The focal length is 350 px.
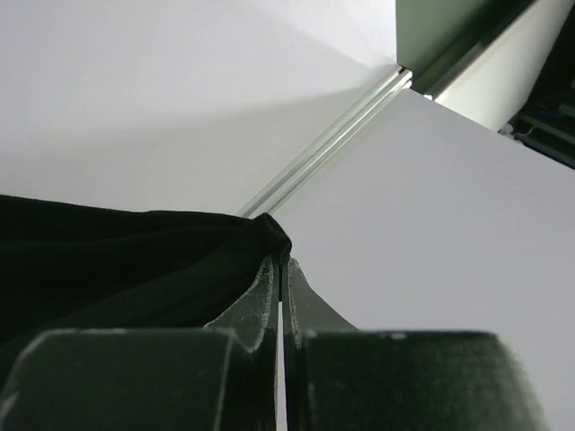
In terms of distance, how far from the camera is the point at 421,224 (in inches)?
19.06

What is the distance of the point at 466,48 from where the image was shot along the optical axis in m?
0.931

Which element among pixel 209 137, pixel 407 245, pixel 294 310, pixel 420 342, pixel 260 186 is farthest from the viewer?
pixel 260 186

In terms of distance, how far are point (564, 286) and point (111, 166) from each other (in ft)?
1.727

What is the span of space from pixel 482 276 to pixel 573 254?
0.108 m

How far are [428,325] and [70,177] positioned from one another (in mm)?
429

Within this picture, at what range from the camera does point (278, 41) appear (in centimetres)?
39.7

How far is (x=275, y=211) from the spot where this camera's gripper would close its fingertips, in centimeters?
40.4

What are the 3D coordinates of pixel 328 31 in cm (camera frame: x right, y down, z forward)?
(5.3, -23.0, 43.5)

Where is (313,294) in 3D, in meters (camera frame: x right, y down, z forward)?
(0.008, 0.022, 0.102)

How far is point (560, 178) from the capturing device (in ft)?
1.511

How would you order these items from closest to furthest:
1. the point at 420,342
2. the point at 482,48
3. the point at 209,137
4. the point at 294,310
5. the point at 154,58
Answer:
the point at 420,342 < the point at 294,310 < the point at 154,58 < the point at 209,137 < the point at 482,48

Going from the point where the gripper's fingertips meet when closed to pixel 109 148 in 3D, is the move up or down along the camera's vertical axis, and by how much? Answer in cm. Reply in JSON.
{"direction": "up", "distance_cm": 8.7}

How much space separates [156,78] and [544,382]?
51.2cm

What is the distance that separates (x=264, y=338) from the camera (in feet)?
0.227

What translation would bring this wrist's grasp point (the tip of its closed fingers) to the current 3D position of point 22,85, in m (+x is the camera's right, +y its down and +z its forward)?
(-0.199, -0.120, 0.116)

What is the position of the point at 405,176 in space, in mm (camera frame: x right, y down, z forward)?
(178, -59, 521)

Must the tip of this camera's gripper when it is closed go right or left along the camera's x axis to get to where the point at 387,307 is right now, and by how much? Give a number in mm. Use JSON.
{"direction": "right", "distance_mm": 133}

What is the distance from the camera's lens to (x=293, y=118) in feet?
1.622

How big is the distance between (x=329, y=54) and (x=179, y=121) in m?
0.222

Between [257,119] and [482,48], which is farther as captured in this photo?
[482,48]

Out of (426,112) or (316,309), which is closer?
(316,309)

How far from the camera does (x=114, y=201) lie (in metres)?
0.380

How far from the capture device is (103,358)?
3.3 cm

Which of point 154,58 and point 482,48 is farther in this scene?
point 482,48

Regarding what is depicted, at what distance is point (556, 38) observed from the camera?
4.525 ft

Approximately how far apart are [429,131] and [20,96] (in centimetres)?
50.9
